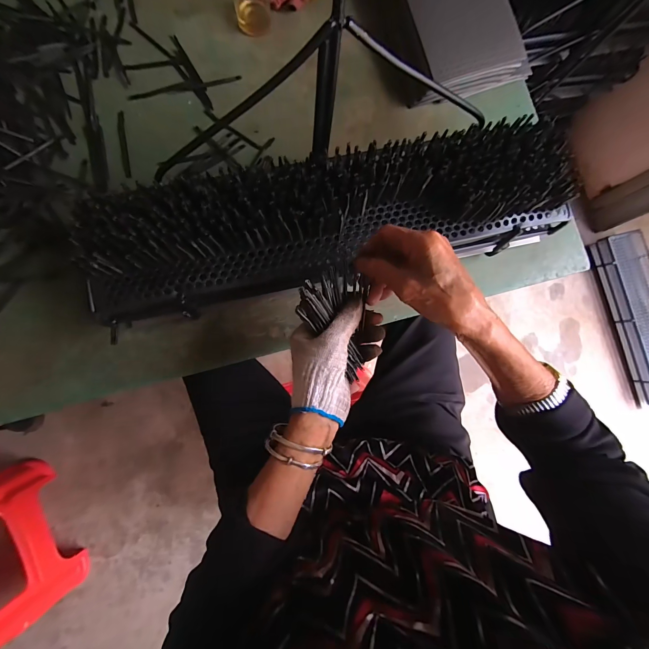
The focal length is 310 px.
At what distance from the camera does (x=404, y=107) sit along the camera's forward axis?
507 mm

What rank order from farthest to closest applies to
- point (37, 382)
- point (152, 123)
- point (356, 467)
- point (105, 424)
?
point (105, 424), point (152, 123), point (37, 382), point (356, 467)

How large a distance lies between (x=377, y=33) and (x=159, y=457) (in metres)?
1.18

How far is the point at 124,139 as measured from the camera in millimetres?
469

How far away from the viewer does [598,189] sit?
45.18 inches

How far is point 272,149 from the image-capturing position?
0.49 meters

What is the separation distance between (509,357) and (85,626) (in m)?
1.33

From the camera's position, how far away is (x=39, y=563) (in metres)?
0.80

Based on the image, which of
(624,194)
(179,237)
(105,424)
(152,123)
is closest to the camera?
(179,237)

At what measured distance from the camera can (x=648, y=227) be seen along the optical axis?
1277 mm

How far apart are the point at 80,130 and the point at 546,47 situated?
3.355ft

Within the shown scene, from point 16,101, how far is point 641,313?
1824mm

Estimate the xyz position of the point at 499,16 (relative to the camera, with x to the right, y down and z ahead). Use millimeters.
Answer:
(263, -463, 469)

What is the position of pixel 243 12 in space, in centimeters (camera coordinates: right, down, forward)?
(-12.6, -48.6, 48.5)

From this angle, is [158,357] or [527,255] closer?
[158,357]

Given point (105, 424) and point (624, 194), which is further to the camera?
point (624, 194)

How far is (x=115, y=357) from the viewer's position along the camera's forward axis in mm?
431

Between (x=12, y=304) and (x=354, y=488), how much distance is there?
52.0 cm

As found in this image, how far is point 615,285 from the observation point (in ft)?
3.70

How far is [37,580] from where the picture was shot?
78.5 centimetres

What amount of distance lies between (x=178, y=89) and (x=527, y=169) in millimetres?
516

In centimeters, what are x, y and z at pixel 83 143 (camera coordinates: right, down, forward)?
(-35.8, -26.9, 46.2)
